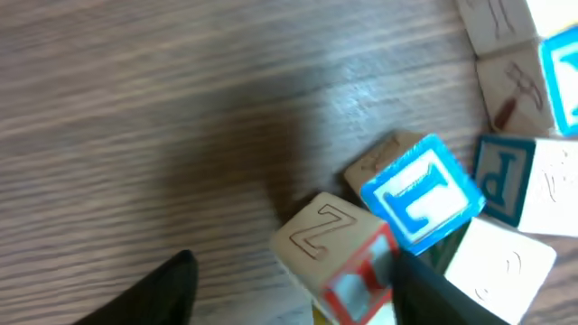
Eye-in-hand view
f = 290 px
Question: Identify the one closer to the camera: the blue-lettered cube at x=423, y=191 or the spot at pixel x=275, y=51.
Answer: The blue-lettered cube at x=423, y=191

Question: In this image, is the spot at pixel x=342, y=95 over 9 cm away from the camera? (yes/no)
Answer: Yes

